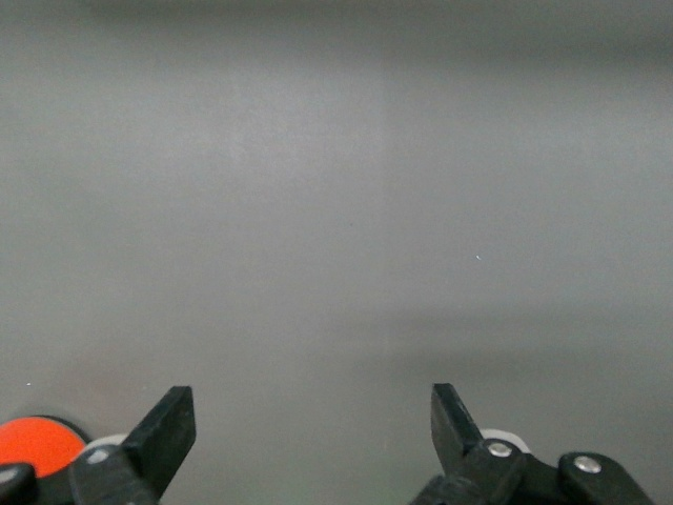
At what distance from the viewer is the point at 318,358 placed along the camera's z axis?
0.620m

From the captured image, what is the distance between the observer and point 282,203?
593mm

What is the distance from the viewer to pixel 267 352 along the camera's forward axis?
0.621 m

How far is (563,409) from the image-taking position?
0.619 metres

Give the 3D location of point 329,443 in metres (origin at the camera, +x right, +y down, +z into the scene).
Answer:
(-0.016, 0.292, 0.637)

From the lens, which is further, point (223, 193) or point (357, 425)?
point (357, 425)

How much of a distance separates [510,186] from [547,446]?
40.5 cm

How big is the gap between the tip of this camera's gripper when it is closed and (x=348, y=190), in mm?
452

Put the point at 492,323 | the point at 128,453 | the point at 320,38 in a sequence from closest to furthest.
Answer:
the point at 128,453 < the point at 320,38 < the point at 492,323

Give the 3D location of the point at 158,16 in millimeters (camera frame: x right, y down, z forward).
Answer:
(-254, -337, 565)

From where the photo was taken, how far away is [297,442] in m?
0.638

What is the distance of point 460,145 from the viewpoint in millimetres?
575

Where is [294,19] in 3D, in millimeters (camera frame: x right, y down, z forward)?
(-62, -329, 560)

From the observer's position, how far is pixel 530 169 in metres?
0.577

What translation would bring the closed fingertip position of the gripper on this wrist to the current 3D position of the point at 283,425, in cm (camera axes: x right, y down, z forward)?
(-7.8, 20.1, 47.1)

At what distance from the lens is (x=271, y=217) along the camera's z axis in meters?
0.596

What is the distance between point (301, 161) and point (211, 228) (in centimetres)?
16.5

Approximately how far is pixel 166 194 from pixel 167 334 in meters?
0.212

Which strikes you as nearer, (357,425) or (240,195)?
(240,195)

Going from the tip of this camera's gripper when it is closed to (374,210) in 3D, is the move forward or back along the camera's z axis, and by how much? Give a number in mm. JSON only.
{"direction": "forward", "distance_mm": 426}

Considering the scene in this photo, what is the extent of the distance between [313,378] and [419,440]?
0.627 ft

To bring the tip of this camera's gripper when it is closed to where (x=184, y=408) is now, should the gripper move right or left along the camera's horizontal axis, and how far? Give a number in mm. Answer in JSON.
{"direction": "left", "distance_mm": 45}

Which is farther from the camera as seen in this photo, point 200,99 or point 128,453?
point 200,99

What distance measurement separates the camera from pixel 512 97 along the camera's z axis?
0.565 m

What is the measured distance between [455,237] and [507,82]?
0.225 m

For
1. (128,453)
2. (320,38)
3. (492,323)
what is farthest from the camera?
(492,323)
